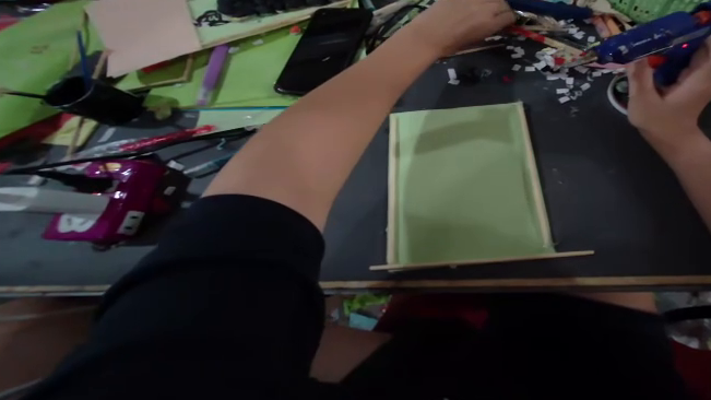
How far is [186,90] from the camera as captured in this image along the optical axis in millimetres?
496

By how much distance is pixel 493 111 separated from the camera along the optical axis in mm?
337

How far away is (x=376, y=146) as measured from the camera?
38.4 centimetres

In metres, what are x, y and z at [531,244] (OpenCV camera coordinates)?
(0.151, 0.057, 0.295)

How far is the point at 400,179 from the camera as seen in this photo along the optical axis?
0.361 metres

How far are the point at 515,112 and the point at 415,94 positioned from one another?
4.76 inches

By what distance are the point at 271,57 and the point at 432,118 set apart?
23.6 cm

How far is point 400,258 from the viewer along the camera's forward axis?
341 millimetres

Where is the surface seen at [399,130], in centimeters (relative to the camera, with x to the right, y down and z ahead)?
(4.3, -9.7, 37.7)

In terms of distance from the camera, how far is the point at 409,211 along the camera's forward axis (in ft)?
1.147

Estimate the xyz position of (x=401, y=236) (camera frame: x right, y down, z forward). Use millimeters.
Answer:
(43, 45, 346)

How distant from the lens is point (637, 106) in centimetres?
22.5

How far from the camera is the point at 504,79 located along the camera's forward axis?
34.2 cm

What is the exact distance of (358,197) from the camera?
0.377m
